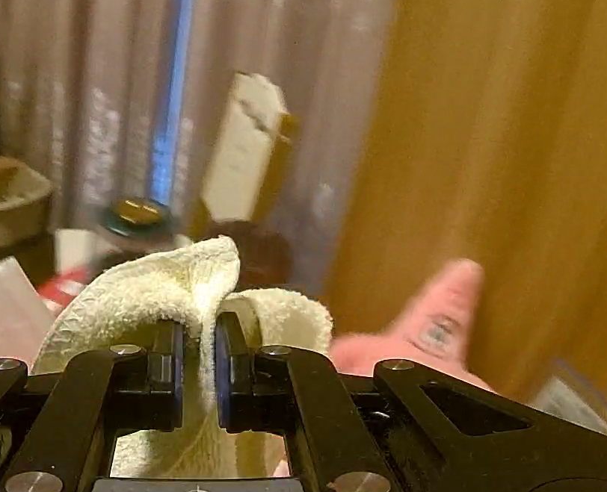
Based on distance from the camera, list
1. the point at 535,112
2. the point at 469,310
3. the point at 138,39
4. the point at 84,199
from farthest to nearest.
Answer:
the point at 84,199 > the point at 138,39 > the point at 469,310 > the point at 535,112

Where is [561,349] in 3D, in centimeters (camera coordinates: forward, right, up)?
(67.1, 34.2, -13.9)

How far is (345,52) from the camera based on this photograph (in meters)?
1.48

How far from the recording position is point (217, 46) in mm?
1603

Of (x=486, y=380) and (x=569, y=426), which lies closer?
(x=569, y=426)

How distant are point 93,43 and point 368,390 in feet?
6.35

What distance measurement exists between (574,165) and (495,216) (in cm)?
11.4

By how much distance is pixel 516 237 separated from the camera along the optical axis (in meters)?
0.64

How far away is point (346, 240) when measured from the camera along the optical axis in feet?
2.38

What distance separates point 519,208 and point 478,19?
22.1cm

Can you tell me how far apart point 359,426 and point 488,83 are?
0.58 meters

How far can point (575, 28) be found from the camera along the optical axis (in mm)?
524

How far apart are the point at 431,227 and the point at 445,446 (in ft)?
2.03

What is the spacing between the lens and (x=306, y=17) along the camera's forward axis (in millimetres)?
1472

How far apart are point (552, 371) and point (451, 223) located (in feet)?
0.71

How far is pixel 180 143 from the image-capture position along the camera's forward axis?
1773 mm

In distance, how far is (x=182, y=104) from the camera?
1.71 meters

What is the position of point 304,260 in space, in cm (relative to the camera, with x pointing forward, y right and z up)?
(173.0, 0.4, -4.4)

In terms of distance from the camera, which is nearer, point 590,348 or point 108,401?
point 108,401

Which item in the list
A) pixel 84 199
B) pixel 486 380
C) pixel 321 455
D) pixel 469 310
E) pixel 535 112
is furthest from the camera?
pixel 84 199

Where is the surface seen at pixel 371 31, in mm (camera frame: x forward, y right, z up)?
(1410, 195, 562)

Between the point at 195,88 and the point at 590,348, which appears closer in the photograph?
the point at 590,348

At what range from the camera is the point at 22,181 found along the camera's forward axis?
2.02 m
